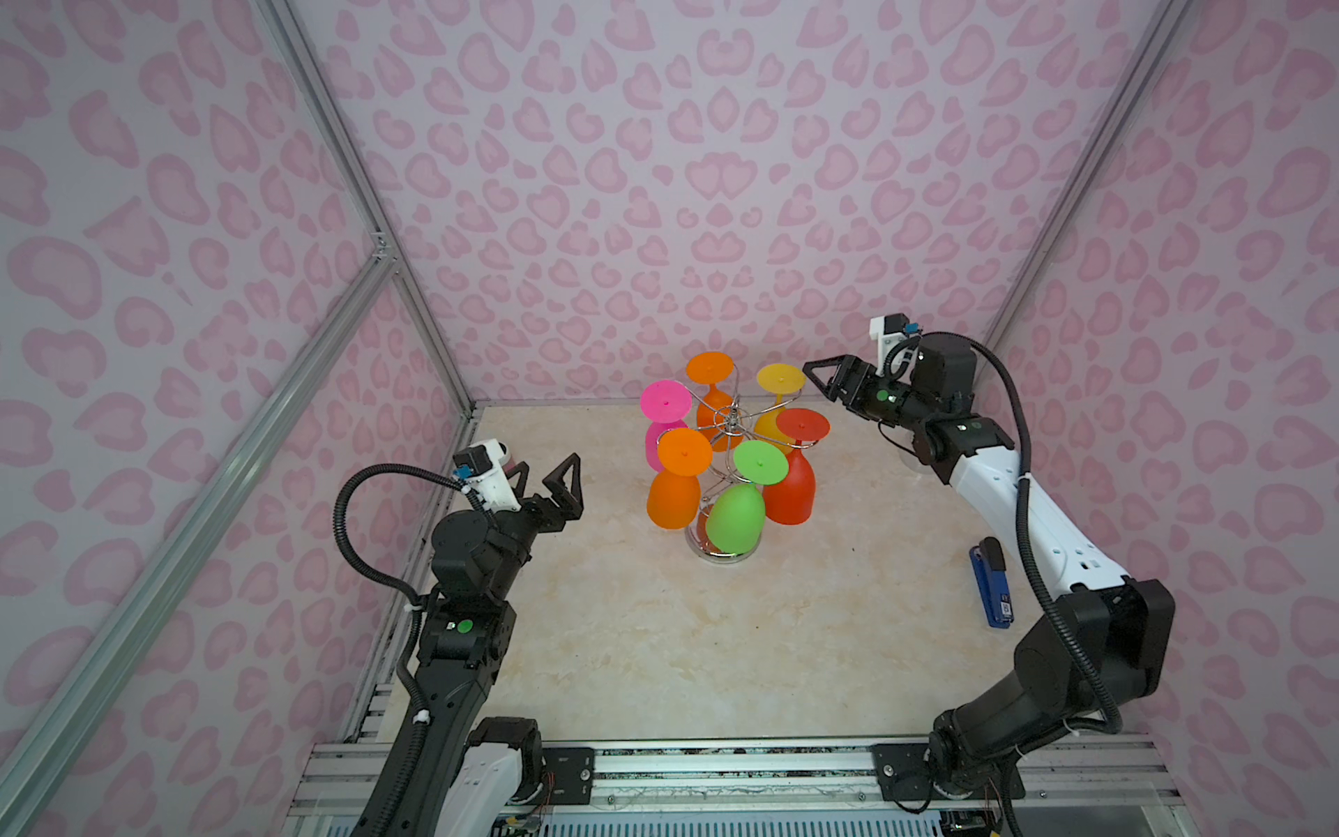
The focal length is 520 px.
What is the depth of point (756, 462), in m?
0.693
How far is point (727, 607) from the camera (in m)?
0.914
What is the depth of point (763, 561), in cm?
97.0
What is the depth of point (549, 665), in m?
0.854
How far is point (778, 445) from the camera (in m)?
0.718
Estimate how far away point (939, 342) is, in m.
0.633
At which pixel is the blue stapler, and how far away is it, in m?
(986, 557), 0.926 m
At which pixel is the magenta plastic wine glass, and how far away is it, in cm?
(665, 404), 76.7 cm
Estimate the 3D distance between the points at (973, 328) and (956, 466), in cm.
67.8
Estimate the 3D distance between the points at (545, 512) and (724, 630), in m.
0.420
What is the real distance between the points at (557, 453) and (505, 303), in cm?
32.5
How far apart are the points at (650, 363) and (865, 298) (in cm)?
47.7
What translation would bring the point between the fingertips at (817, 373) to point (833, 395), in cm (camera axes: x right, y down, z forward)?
0.0, 4.1, -8.6
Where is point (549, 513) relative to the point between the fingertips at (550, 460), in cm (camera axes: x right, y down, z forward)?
2.0, 6.2, -8.1
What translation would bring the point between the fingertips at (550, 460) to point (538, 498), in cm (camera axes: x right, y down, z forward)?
1.1, 4.2, -9.8
